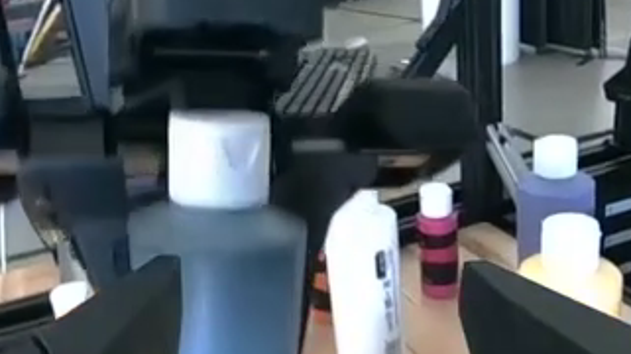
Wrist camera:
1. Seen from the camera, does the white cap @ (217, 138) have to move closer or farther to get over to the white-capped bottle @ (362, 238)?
farther
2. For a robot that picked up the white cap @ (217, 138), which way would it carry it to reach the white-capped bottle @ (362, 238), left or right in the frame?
right
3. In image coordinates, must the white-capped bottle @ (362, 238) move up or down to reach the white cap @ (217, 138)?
up
